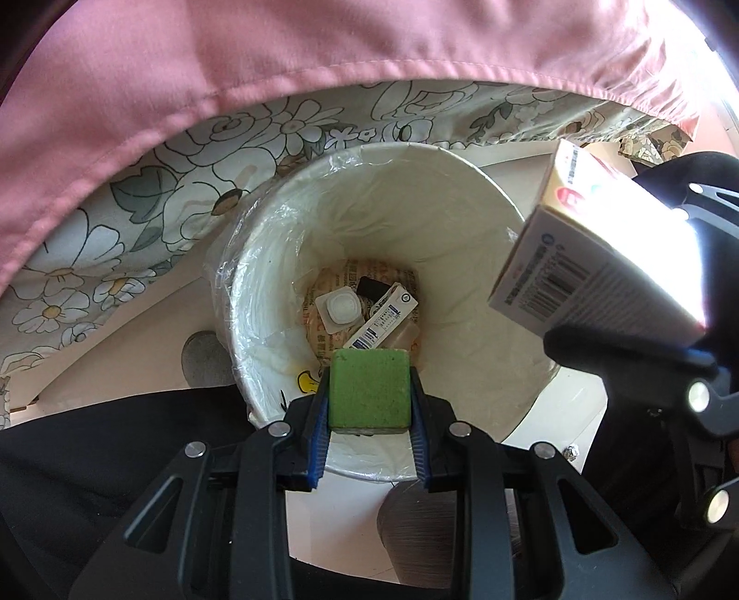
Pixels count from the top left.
Input: Please report the distance between the lens and the small barcoded carton near (381, 326).
Output: 40.3 cm
Input: Please report the distance between the lens and the spot at (307, 81).
Output: 6.7 cm
Input: Does the white blister pack near (341, 308) lie farther from the camera than the spot at (466, 332)? Reply YES or NO.
Output: YES
Input: The white blister pack near (341, 308) and the spot at (307, 81): distance?
Output: 34.3 cm
Input: What's the distance to the spot at (308, 497) from the camera position?
Output: 42.5 cm
Input: Determine whether the spot at (328, 244) is positioned at a distance of less than 20 cm from the camera. Reply YES or NO.
Output: NO
Input: Between the spot at (328, 244) and the small barcoded carton near (381, 326), how far is it?
Output: 14.2 cm
Input: Roughly how far is the spot at (159, 199) from the spot at (308, 497) in the actual scene?
Output: 51.8 cm
